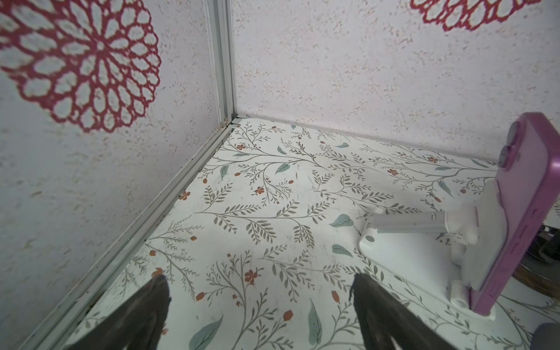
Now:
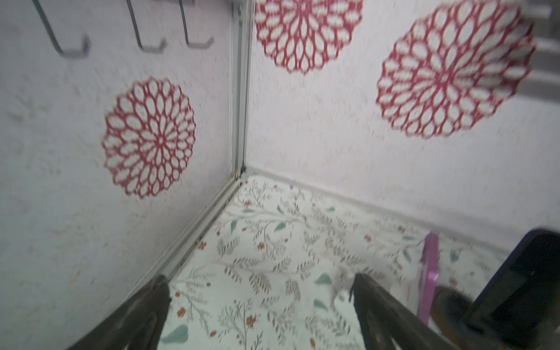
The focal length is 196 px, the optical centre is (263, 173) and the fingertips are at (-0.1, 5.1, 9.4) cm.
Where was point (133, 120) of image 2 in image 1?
out of view
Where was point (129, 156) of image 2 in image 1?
[42, 57]
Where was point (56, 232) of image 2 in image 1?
out of view
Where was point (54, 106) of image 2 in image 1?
out of view
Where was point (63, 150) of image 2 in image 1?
out of view
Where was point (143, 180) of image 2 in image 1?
[81, 104]
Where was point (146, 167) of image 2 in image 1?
[82, 84]
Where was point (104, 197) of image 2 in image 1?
[10, 119]
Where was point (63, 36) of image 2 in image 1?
out of view
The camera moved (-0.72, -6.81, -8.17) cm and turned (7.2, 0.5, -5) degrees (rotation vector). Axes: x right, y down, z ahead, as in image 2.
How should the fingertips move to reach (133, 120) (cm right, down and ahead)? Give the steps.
Match in image 1: out of view, so can't triangulate
Estimated depth ≈ 25.1 cm
Right of the camera ≈ -16.6 cm
Down from the camera ≈ -6.3 cm
From the fingertips = (right, down, depth) - fingertips = (-16.6, -6.3, 25.1) - (-0.1, 5.1, 9.4) = (-16.5, -11.4, 15.7) cm
If I closed now, would that point be between the fingertips? no
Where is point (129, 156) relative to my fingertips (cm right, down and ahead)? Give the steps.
Match in image 1: (42, 57)
Lens distortion: small
Corrected for the turn = (42, 57) rotated by (-7.2, -0.5, 5) degrees = (63, 70)
Disparity in y = 70 - 156 = -86 px
Pixels from centre = 70 - 173 = -103 px
Depth = (focal length × move down - pixels from centre × move ahead) / disparity = (196 × (-6.81) - (-103) × (-8.17)) / (-86) = (-1334.76 - 841.51) / (-86) = -2176.27 / (-86) = 25.3 cm
Right of the camera ≈ -17.3 cm
Down from the camera ≈ -2.0 cm
From the fingertips = (right, down, depth) - fingertips = (-17.3, -2.0, 25.3) - (-0.1, 5.1, 9.4) = (-17.2, -7.1, 15.9) cm
If I closed now, would that point be between the fingertips? no
